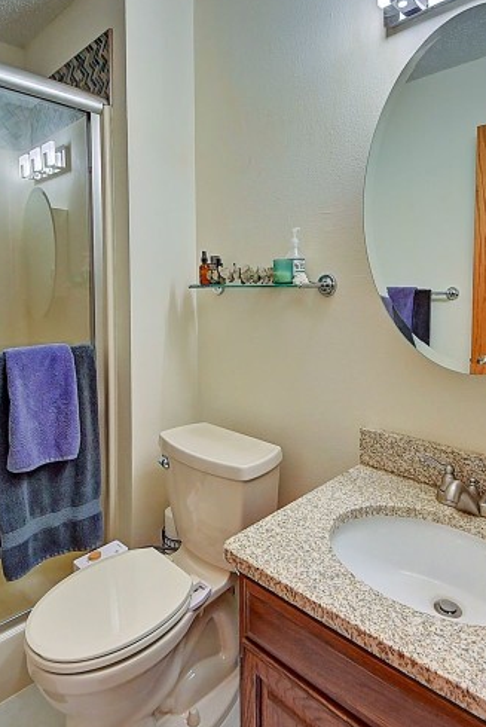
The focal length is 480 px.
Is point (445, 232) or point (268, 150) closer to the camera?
point (445, 232)

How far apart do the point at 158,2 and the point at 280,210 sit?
88 cm

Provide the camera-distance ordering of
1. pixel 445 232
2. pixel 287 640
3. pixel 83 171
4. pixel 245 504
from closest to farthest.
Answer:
1. pixel 287 640
2. pixel 445 232
3. pixel 245 504
4. pixel 83 171

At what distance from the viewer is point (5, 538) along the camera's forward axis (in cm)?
149

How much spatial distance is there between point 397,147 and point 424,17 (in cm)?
29

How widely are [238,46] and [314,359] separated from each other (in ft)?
3.54

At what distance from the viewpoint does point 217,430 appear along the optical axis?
1.67 meters

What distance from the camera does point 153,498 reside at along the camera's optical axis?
1.80 m

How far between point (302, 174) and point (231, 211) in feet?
1.07

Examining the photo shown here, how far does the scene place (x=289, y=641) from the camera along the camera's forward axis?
2.75 ft

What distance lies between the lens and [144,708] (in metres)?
1.28

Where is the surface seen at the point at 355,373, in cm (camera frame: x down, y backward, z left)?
(3, -135, -32)

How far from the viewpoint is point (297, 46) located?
1405mm

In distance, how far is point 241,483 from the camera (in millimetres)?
1384

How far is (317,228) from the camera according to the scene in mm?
1409

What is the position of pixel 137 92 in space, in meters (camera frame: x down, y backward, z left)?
(-0.92, -1.62, 0.36)

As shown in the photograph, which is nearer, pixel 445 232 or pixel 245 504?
pixel 445 232

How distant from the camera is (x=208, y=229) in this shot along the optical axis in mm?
1765

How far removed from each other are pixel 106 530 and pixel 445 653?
4.75ft

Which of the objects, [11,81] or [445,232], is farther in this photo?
[11,81]

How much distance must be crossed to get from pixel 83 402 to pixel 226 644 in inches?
37.1

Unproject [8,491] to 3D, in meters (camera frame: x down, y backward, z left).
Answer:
(0.39, -1.49, 0.72)

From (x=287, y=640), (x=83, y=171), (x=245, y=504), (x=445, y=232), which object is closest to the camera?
(x=287, y=640)
